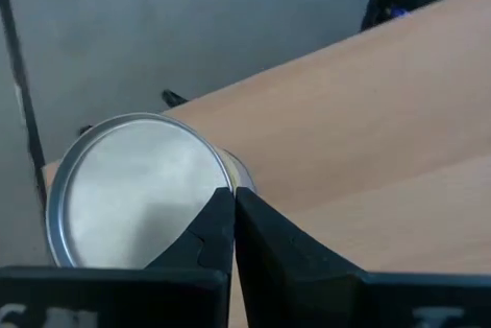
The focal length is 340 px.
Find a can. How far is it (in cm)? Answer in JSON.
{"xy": [142, 171], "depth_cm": 12.7}
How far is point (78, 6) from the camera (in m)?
1.508
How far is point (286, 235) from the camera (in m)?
0.071
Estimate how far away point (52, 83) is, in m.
1.514
